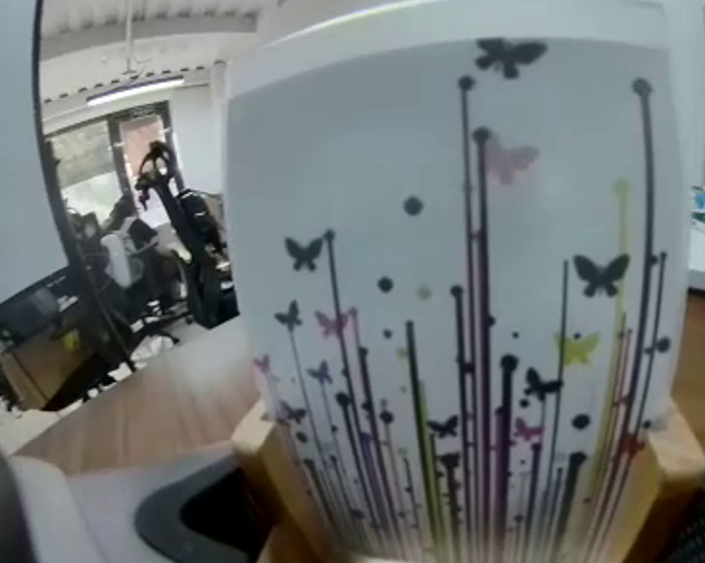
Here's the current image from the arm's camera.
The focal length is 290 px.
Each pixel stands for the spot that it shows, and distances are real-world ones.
Euclidean pixel (702, 146)–pixel (696, 366):
1.224 m.
pixel (702, 146) depth value:
0.503 m.
further back: pixel (696, 366) or pixel (700, 148):
Pixel (700, 148).
point-to-point distance pixel (696, 252)–pixel (700, 148):
1.039 m.
